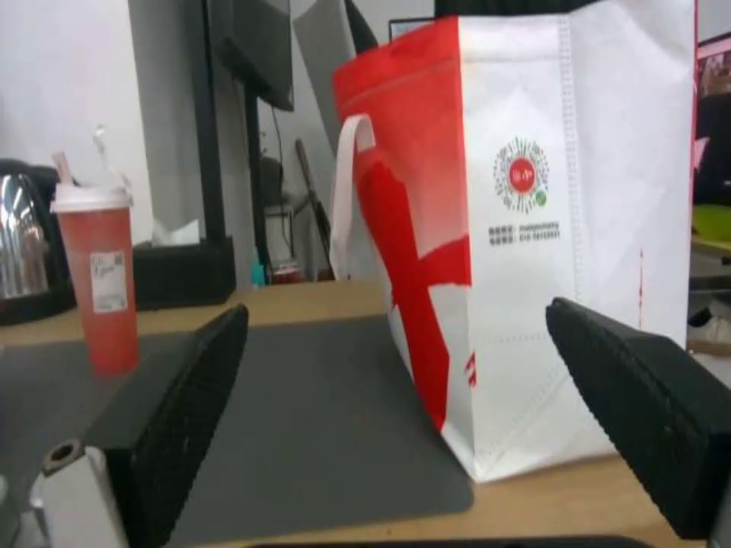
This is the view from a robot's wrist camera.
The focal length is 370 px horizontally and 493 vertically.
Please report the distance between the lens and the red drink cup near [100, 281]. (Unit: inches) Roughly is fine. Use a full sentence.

From where the picture was taken, the red drink cup near [100, 281] is about 19 in away.

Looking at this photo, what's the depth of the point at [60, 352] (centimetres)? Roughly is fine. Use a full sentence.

The distance between the lens and the point at [60, 352] is 59 cm.

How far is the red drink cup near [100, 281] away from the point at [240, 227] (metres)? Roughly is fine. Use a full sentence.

The straight-line distance between the red drink cup near [100, 281] and the point at [240, 227] is 0.84 m.

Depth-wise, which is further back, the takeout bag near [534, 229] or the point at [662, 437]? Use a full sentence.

Between the takeout bag near [534, 229] and the point at [662, 437], the object deeper in the scene is the takeout bag near [534, 229].

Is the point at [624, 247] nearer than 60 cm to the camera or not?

yep

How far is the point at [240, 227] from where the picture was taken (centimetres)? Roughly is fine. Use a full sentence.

The point at [240, 227] lies at roughly 130 cm from the camera.

